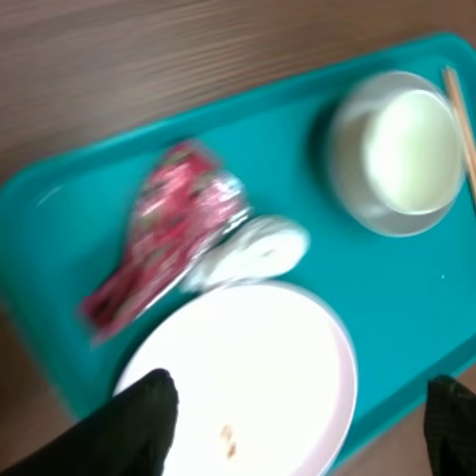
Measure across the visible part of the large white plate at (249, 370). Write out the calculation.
True span ≈ 18.1 cm
Edges: (120, 379), (356, 379)
Span in pixels = 356 - 120 = 236 px
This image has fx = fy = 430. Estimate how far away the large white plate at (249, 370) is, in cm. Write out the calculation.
Distance = focal length × true span / span in pixels = 430 × 18.1 / 236 = 33.0 cm
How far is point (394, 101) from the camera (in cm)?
25.9
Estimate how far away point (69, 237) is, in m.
0.263
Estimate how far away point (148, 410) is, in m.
0.078
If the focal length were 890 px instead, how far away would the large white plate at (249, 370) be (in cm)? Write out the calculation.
Distance = focal length × true span / span in pixels = 890 × 18.1 / 236 = 68.3 cm
